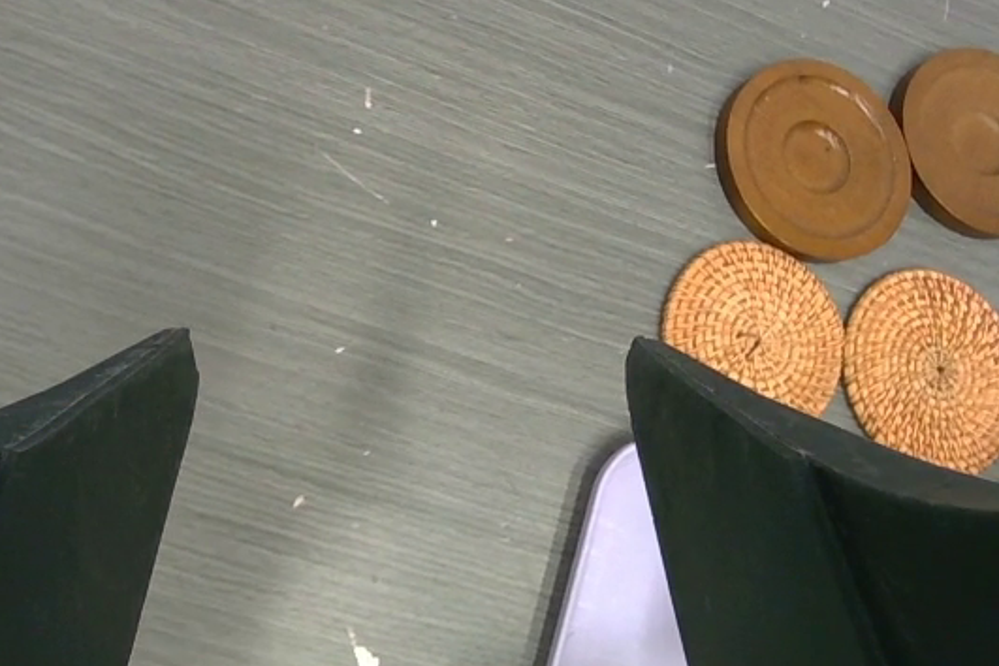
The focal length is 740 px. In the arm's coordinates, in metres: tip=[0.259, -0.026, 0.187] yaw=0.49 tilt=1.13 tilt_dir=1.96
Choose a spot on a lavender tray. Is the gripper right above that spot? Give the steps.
Lavender tray: at (618, 663)
Where the gripper would land: (325, 399)
Gap right in the picture ≈ 0.130 m
Gap up in the picture ≈ -0.110 m
Picture right, in the arm's axes = (cos(yaw), sin(yaw)) = (cos(0.49), sin(0.49)) = (0.882, 0.471)
Picture up, in the arm's axes = (-sin(yaw), cos(yaw)) = (-0.471, 0.882)
Move = gap right * picture right + gap up * picture up = 0.130 * (0.882, 0.471) + (-0.110) * (-0.471, 0.882) = (0.166, -0.036) m
Target = tip + move = (0.259, -0.026) + (0.166, -0.036) = (0.425, -0.062) m
Length of the move = sqrt(0.166^2 + (-0.036)^2) = 0.170 m
Lined up (within 0.02 m)? 0.170 >= 0.02, so no
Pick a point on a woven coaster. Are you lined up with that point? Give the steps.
Woven coaster: at (747, 311)
Where the gripper would land: (325, 399)
Gap right in the picture ≈ 0.201 m
Gap up in the picture ≈ 0.046 m
Picture right, in the arm's axes = (cos(yaw), sin(yaw)) = (cos(0.49), sin(0.49)) = (0.882, 0.471)
Picture up, in the arm's axes = (-sin(yaw), cos(yaw)) = (-0.471, 0.882)
Move = gap right * picture right + gap up * picture up = 0.201 * (0.882, 0.471) + 0.046 * (-0.471, 0.882) = (0.156, 0.135) m
Target = tip + move = (0.259, -0.026) + (0.156, 0.135) = (0.415, 0.109) m
Length of the move = sqrt(0.156^2 + 0.135^2) = 0.206 m
Lined up (within 0.02 m)? 0.206 >= 0.02, so no
